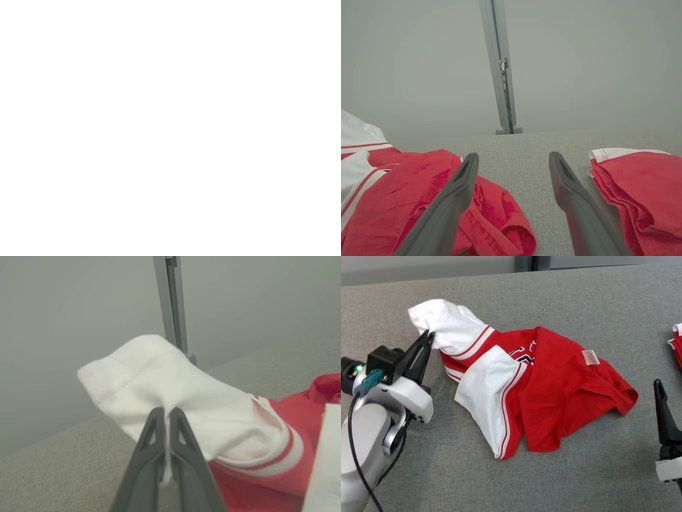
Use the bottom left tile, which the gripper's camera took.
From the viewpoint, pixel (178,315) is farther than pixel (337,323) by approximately 17 cm.
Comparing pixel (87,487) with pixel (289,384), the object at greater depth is pixel (289,384).
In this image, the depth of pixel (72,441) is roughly 28 cm.
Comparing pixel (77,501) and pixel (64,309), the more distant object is pixel (64,309).
